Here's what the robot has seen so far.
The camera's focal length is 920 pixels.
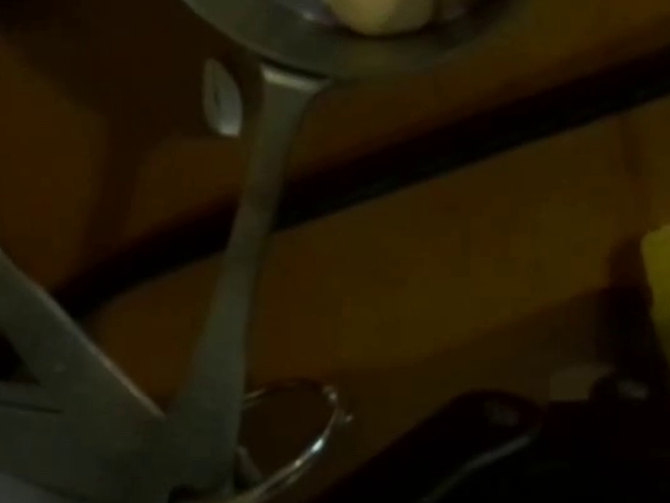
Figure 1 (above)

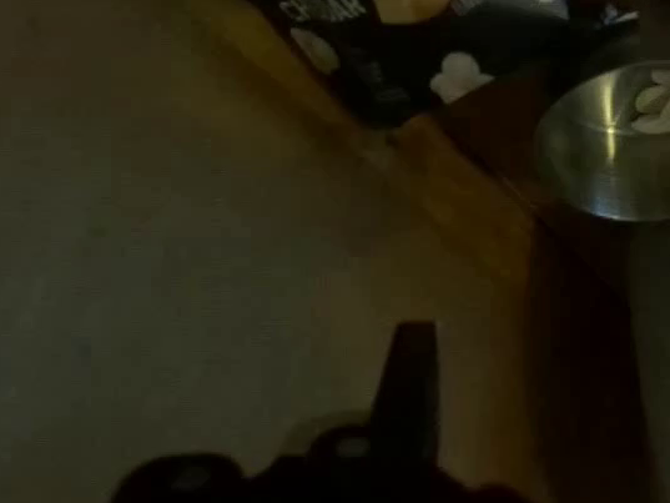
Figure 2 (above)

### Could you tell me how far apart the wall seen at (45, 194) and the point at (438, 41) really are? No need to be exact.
~11 cm

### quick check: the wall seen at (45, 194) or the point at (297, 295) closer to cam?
The wall seen at (45, 194)

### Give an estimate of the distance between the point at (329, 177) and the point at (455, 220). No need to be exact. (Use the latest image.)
~7 cm

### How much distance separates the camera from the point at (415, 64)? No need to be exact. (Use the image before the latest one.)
~12 cm

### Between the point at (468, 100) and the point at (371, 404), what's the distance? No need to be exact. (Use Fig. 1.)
~6 cm

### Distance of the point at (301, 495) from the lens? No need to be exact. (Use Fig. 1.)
~18 cm

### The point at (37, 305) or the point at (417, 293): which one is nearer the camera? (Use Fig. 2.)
The point at (37, 305)

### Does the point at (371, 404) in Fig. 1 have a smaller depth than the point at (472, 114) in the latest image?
Yes

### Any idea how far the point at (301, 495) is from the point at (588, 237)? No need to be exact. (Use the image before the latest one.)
~7 cm

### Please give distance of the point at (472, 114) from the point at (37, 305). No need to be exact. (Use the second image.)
~19 cm

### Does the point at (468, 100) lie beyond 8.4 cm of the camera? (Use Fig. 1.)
Yes

